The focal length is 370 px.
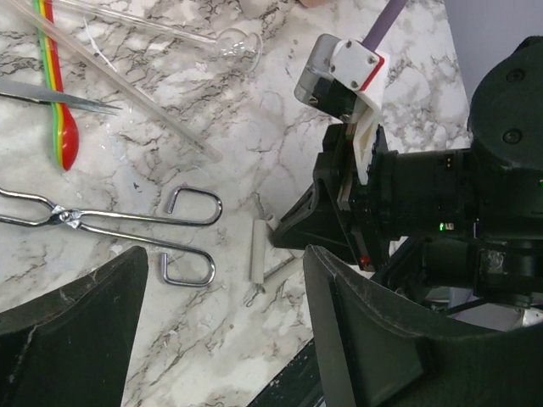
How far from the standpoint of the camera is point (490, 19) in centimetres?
60.2

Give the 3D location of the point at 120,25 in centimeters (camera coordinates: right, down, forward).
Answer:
(-10.8, -12.8, 25.5)

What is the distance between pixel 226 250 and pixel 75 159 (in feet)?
0.443

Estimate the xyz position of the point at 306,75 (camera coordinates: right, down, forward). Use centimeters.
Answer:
(1.8, -6.9, 19.9)

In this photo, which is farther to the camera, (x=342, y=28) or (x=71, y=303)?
(x=342, y=28)

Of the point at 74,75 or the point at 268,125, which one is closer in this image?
the point at 74,75

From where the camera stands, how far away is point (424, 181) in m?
0.229

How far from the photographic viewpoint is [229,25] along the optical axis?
1.047ft

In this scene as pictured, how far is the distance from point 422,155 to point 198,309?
0.196 m

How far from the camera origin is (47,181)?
219mm

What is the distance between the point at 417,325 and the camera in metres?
0.072

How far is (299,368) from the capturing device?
0.356 m

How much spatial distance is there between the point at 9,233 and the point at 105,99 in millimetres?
106

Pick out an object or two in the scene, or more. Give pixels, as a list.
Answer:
- glass tubes (137, 94)

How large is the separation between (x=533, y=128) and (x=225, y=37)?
0.803ft

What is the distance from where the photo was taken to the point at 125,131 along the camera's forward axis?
0.254 m

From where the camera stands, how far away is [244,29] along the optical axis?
1.083ft

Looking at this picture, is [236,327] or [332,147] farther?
[236,327]
